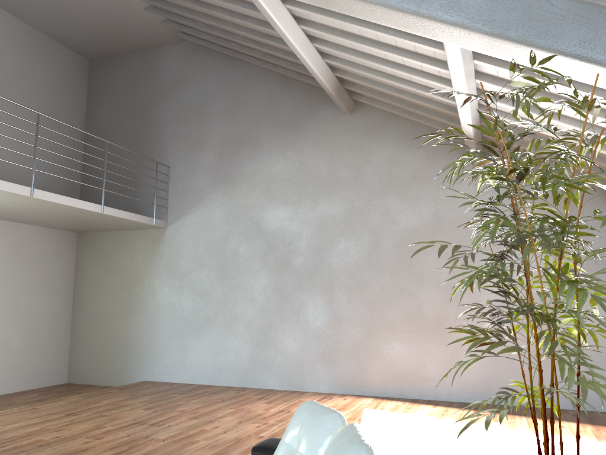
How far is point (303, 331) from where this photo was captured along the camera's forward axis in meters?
7.73

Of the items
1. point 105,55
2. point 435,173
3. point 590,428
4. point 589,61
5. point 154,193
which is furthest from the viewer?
point 105,55

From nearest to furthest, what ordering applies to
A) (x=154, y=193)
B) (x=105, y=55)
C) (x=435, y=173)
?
(x=435, y=173) → (x=154, y=193) → (x=105, y=55)

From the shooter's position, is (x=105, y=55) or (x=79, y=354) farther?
(x=105, y=55)

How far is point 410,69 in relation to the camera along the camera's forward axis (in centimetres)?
564

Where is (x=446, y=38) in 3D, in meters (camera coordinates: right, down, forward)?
(0.87, -1.14, 3.18)

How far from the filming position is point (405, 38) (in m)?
4.81

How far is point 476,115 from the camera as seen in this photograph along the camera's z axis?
18.8 feet

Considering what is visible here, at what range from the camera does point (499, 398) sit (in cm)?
247

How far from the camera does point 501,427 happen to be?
5449mm

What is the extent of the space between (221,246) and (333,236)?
1.87m

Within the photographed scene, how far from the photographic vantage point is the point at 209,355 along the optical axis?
27.0 feet

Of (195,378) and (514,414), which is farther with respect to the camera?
(195,378)

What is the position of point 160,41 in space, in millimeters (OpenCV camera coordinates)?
(-2490, -3256, 9182)

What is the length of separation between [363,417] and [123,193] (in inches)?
227

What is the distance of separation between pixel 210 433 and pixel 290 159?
174 inches

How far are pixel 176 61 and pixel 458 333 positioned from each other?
21.3 feet

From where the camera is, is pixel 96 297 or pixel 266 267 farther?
pixel 96 297

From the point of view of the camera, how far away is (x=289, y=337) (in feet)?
25.6

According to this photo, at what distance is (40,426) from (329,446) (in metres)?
4.51

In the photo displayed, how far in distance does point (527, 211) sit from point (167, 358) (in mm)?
5845

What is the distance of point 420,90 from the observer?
6.01 metres

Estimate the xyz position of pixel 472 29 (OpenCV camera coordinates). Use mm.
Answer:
(946, -1105, 2930)
